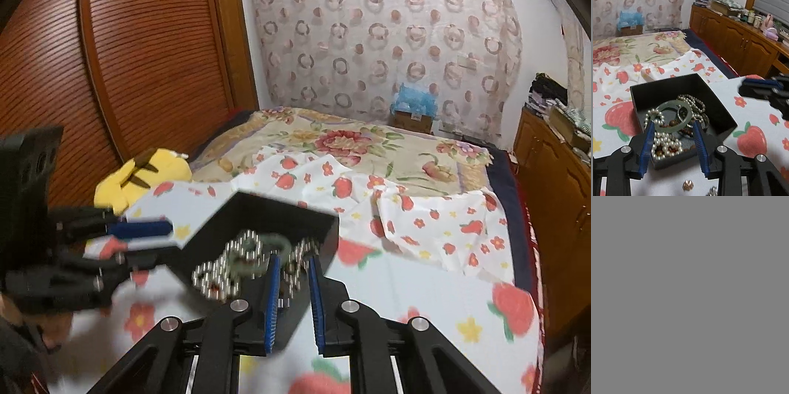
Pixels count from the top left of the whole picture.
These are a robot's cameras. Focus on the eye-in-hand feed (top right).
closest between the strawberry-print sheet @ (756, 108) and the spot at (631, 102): The spot at (631, 102)
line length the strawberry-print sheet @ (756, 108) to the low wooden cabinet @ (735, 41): 1318 mm
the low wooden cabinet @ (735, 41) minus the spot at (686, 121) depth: 1179 mm
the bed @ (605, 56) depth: 793 mm
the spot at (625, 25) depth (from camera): 1395 mm
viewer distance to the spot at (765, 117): 289 mm
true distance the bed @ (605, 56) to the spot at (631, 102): 811 mm
